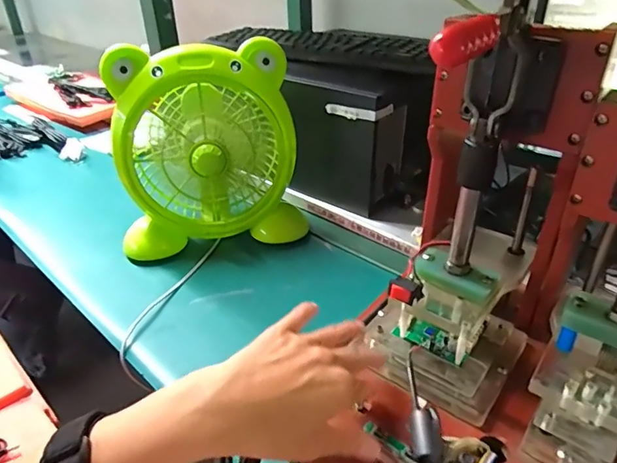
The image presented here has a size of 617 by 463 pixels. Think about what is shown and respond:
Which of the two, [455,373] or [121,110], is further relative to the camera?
[121,110]

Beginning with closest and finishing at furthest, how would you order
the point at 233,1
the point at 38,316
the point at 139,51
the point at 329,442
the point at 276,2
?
the point at 329,442 < the point at 139,51 < the point at 38,316 < the point at 276,2 < the point at 233,1

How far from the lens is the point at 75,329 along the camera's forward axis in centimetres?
119.1

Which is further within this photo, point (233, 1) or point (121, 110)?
point (233, 1)

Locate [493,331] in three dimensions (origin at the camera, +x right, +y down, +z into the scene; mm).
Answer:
(149, 81, 376)

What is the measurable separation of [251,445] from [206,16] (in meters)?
1.431

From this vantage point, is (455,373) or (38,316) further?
(38,316)

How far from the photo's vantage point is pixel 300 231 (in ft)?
2.260

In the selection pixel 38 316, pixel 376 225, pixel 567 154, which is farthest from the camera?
pixel 38 316

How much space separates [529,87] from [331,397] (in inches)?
9.10

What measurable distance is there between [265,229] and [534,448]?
0.454 m

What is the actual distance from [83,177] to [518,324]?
894mm

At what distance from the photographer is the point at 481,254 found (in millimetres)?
420

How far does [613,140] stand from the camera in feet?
0.948

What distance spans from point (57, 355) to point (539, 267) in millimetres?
1236

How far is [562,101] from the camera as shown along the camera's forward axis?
29.6 centimetres

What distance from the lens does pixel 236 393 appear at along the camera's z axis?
24.6 centimetres

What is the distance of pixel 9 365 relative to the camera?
680mm

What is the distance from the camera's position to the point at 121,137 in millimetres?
576

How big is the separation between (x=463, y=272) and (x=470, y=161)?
8.8 cm

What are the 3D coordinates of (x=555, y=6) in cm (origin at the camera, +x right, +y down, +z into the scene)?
(30.7, -27.9, 57.8)

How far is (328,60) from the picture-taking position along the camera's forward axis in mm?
726

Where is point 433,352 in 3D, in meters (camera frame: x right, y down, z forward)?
(0.096, 0.092, 0.355)
